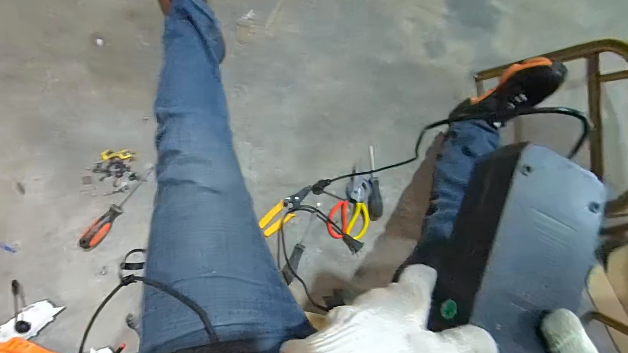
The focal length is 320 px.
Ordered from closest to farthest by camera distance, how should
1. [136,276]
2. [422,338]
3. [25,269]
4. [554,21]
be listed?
[422,338] → [136,276] → [25,269] → [554,21]

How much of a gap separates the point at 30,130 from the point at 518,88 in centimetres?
108.2

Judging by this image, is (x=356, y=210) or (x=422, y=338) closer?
(x=422, y=338)

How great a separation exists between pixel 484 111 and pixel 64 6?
3.289 feet

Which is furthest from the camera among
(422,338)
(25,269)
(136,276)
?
(25,269)

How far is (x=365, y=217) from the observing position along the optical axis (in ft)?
2.714

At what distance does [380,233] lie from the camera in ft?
2.747

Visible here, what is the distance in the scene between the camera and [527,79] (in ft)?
2.184

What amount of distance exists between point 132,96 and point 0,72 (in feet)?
0.981

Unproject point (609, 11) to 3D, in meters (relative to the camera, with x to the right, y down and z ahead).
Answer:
(0.684, -0.382, 0.730)

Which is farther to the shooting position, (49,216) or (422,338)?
(49,216)

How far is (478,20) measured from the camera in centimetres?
90.2

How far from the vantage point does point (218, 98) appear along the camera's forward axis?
56.7 centimetres

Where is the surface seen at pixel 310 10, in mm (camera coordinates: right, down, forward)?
(-8, -421, 800)

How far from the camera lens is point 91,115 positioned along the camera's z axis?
711 mm

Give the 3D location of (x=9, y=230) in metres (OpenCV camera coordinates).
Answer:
(-0.661, 0.117, 0.685)

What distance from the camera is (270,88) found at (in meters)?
0.818

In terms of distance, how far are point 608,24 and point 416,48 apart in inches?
16.80

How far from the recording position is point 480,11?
0.889 meters

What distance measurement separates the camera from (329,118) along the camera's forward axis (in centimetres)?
82.1

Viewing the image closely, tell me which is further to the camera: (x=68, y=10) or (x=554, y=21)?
(x=554, y=21)

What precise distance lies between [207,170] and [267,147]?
17.26 inches

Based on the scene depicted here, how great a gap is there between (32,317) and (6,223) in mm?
209
